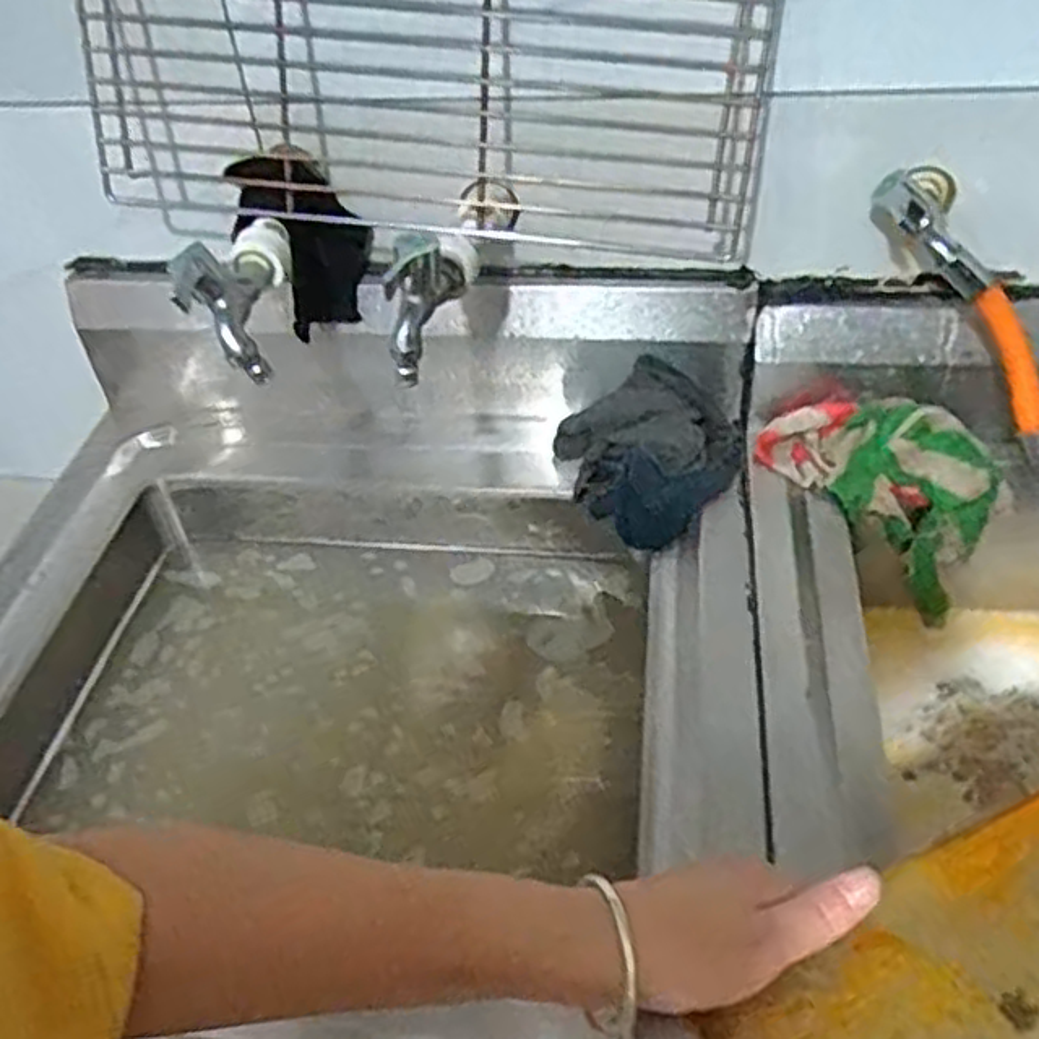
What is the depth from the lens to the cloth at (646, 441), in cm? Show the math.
Edge pixels: (706, 391), (588, 513)
Actual span across the line of sight ≈ 14.5 cm
Apparent span = sqrt((706 - 588)^2 + (513 - 391)^2) = 170 px
Focal length ≈ 960 px
Depth = focal length * actual span / apparent span = 960 * 14.5 / 170 = 81.9 cm
